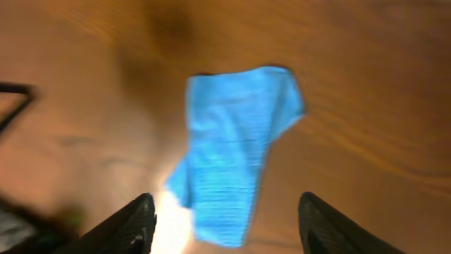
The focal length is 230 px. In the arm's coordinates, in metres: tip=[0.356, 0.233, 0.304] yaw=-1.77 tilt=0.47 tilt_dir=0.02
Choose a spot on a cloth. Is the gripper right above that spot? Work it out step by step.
Cloth: at (246, 104)
Spot straight below the gripper: (244, 151)
Offset right in the image: about 0.005 m
Offset up in the image: about 0.084 m
Image right, in the arm's axes = (cos(yaw), sin(yaw)) = (cos(-1.77), sin(-1.77)) = (-0.198, -0.980)
Image up, in the arm's axes = (-sin(yaw), cos(yaw)) = (0.980, -0.198)
Move = offset right * image right + offset up * image up = 0.005 * (-0.198, -0.980) + 0.084 * (0.980, -0.198) = (0.081, -0.022) m
New position = tip + move = (0.356, 0.233) + (0.081, -0.022) = (0.437, 0.211) m
Distance to move = sqrt(0.081^2 + (-0.022)^2) = 0.084 m
Lined up (within 0.02 m)? 0.084 >= 0.02, so no
